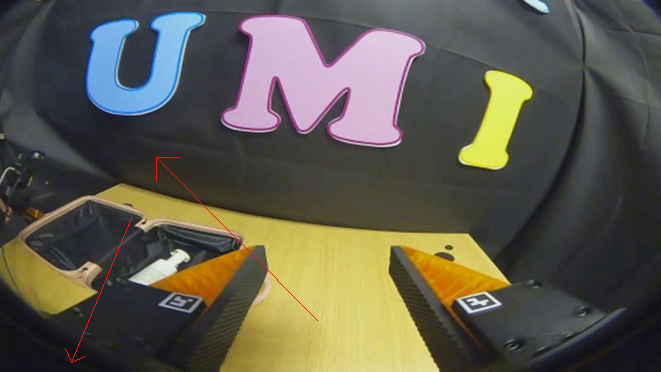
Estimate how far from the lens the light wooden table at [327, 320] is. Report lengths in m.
0.400 meters
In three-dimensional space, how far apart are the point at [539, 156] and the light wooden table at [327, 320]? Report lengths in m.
0.745 meters
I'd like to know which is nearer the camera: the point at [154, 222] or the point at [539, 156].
the point at [154, 222]
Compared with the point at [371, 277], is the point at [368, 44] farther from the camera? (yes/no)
no
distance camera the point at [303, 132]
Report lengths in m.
0.501 meters
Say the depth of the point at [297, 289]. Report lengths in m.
0.459 meters
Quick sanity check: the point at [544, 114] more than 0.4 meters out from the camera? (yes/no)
yes
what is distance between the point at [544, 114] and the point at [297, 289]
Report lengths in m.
0.801 meters
